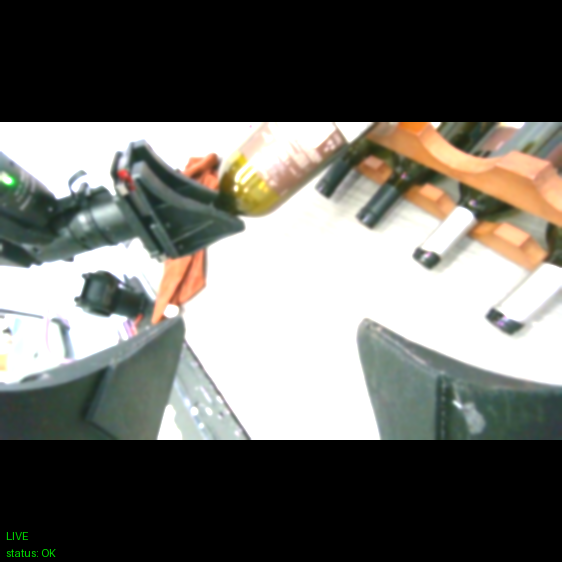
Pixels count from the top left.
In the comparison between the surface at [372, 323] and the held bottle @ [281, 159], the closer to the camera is the surface at [372, 323].
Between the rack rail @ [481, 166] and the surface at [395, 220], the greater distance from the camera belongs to the surface at [395, 220].
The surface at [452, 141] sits 0.320m from the camera.
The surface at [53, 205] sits 0.259m from the camera.
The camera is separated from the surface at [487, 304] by 0.321m.
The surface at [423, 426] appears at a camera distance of 0.083m.
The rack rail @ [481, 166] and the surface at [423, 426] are 0.237m apart.
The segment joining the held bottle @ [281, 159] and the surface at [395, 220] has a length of 0.211m.
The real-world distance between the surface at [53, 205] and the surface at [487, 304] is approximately 0.439m.
